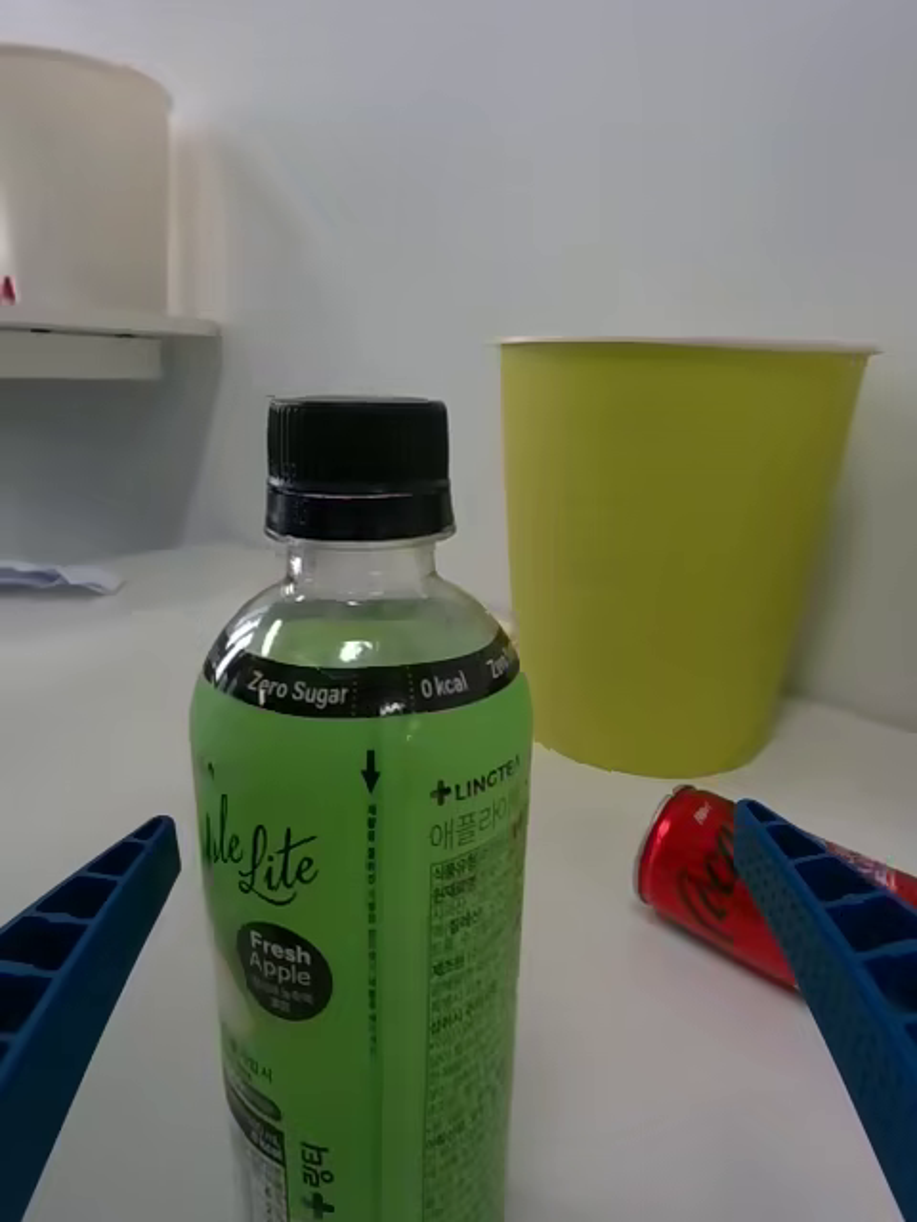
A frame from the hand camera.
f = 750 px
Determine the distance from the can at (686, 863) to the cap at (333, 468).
roughly 23 cm
